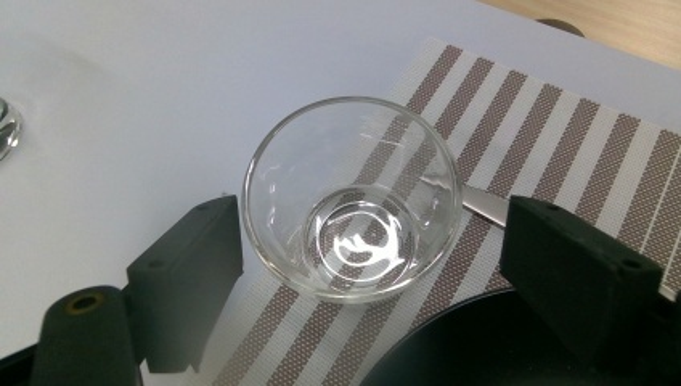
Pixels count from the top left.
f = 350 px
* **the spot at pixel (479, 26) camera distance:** 24.5cm
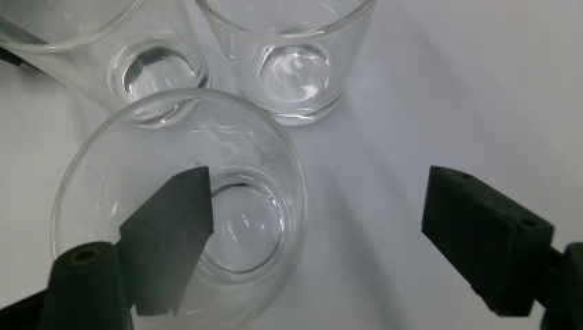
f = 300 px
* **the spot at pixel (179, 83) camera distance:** 18.5cm
